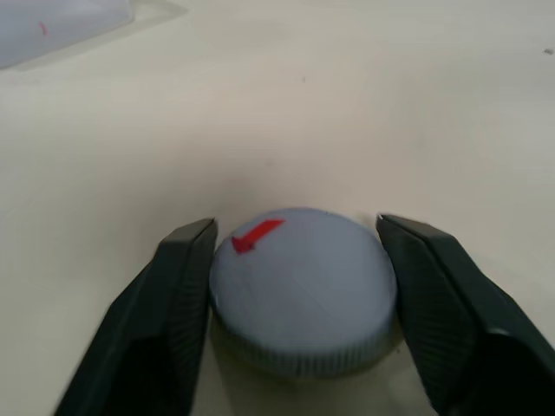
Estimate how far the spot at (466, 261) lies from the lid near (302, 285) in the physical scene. 3.5 cm
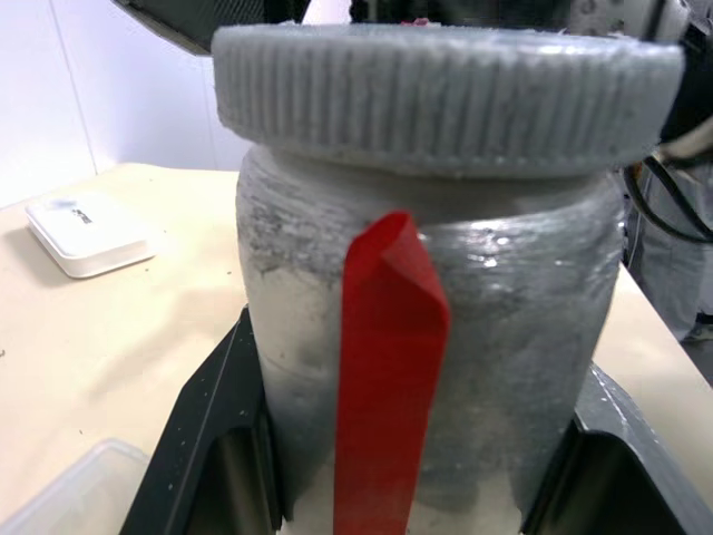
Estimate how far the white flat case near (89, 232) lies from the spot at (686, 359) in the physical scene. 53.1 cm
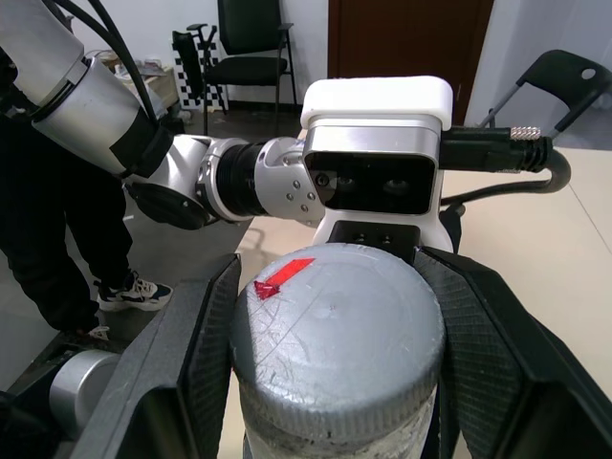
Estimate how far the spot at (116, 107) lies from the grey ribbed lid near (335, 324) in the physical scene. 25.2 cm
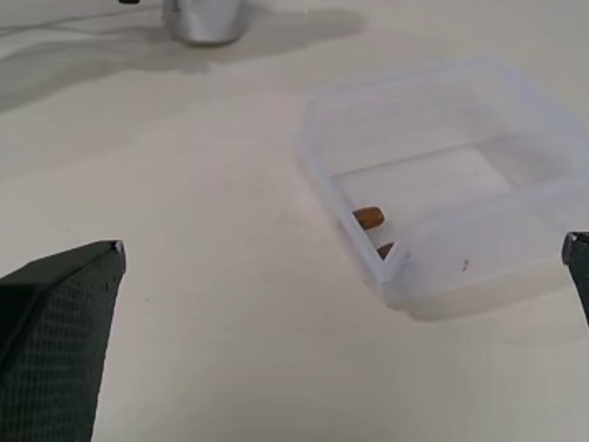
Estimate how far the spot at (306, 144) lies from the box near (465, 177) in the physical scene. 8.4 cm
